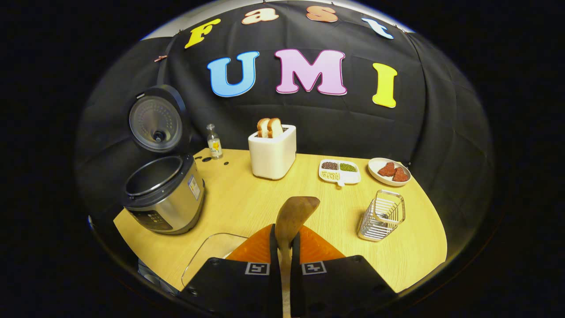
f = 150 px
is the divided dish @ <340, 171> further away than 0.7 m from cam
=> no
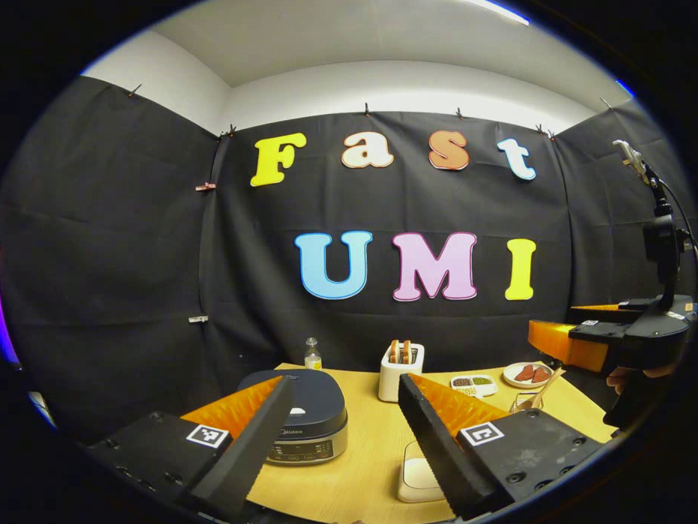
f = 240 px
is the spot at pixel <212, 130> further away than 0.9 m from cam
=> yes
